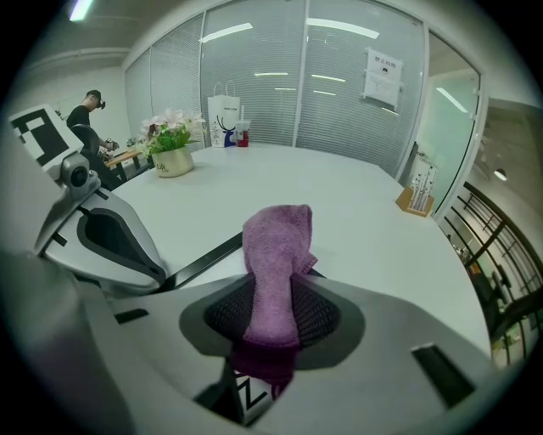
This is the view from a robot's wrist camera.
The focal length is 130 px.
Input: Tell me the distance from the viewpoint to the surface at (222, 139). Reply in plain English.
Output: The surface at (222, 139) sits about 65.1 centimeters away.
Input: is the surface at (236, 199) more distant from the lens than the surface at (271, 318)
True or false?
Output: true
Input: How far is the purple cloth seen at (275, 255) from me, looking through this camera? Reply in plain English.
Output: Roughly 10.7 centimeters from the viewpoint.
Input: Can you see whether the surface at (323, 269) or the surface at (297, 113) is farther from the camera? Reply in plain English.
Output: The surface at (297, 113) is the farther one.
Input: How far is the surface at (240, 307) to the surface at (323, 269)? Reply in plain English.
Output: Around 9.7 centimeters, point to point.
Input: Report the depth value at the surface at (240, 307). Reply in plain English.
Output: Approximately 7.6 centimeters.
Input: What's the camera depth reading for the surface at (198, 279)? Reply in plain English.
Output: Looks like 10.7 centimeters.
